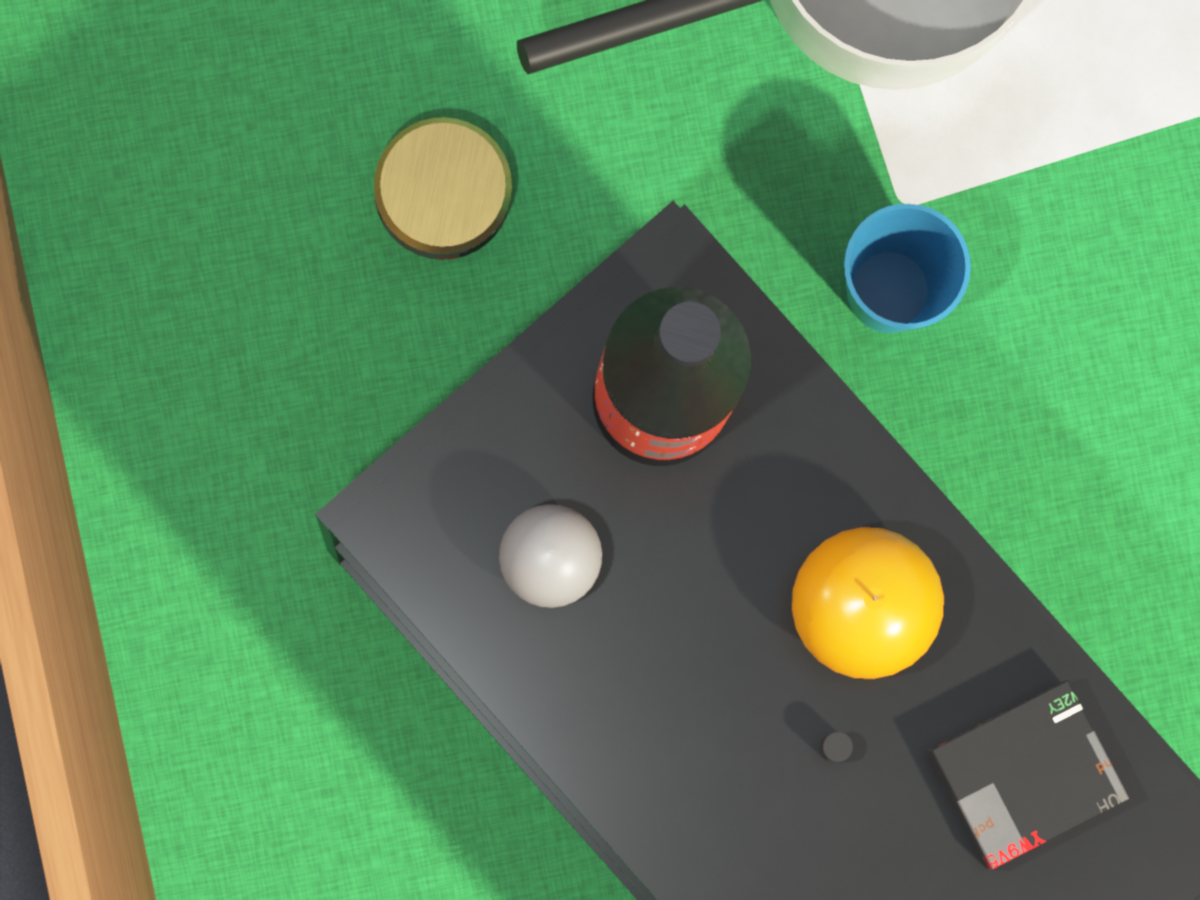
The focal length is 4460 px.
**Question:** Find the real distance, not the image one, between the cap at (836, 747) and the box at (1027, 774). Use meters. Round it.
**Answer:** I'd say 0.1 meters.

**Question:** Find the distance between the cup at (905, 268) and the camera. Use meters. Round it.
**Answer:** The camera is 2.8 meters from the cup at (905, 268).

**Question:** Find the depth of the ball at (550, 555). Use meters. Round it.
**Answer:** Around 2.4 meters.

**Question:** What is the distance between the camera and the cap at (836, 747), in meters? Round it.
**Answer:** 2.5 meters or so.

